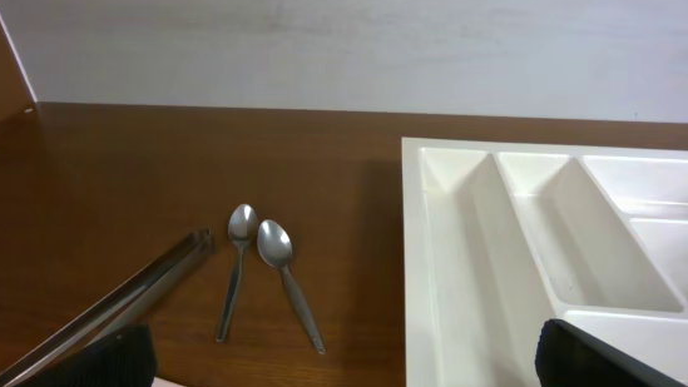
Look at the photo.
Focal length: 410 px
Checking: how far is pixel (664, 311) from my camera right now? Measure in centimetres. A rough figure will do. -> approximately 26 centimetres
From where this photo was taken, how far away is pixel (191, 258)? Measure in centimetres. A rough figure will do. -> approximately 35 centimetres
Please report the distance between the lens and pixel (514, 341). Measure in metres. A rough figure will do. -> approximately 0.29 metres
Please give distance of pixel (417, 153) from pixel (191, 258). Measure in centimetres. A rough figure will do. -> approximately 24 centimetres
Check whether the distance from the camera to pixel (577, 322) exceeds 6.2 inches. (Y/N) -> Y
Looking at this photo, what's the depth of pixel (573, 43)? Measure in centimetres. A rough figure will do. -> approximately 55 centimetres
